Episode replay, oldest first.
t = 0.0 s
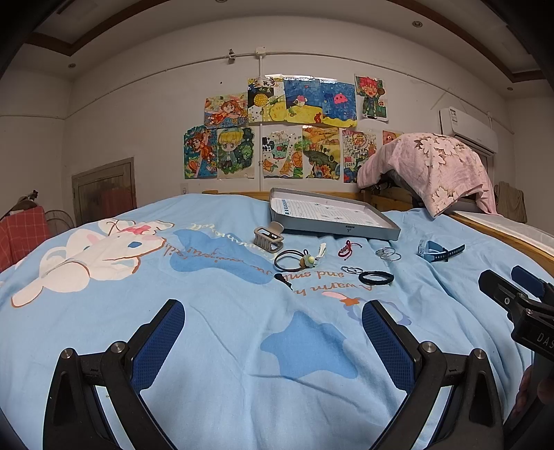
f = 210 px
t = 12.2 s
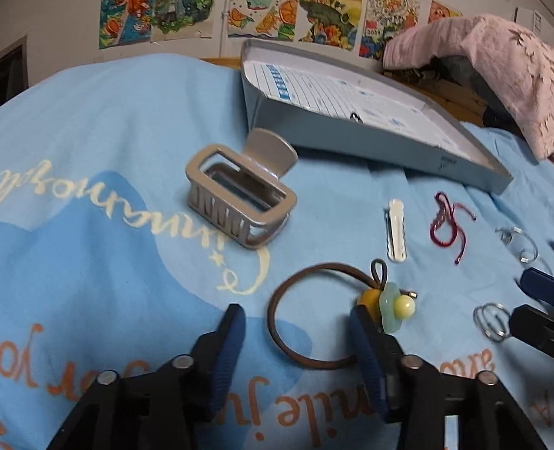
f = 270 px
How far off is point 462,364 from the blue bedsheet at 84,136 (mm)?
259 mm
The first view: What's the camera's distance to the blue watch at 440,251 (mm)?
354 mm
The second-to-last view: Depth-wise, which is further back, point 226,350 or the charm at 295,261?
the charm at 295,261
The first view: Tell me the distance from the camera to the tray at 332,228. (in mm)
485 mm
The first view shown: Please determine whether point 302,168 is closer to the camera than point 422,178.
no
